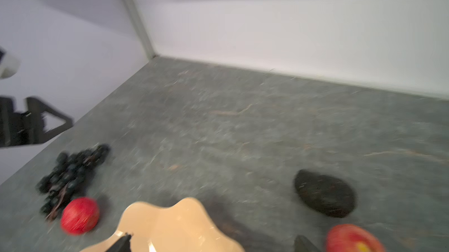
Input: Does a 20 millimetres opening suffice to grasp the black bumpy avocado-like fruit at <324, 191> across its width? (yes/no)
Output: no
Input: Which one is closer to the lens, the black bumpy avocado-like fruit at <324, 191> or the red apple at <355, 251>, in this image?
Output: the red apple
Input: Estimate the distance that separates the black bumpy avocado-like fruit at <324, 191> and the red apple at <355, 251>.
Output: roughly 70 millimetres
